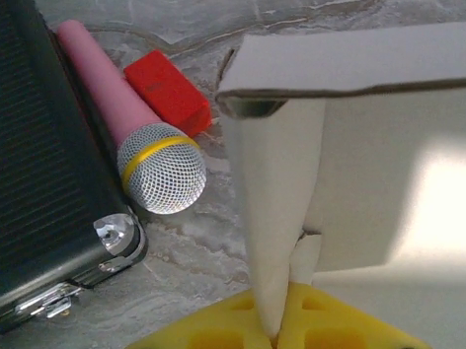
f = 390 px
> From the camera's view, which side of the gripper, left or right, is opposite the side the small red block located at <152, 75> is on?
right
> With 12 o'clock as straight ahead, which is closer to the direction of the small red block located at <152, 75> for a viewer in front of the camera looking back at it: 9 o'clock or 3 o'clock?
3 o'clock
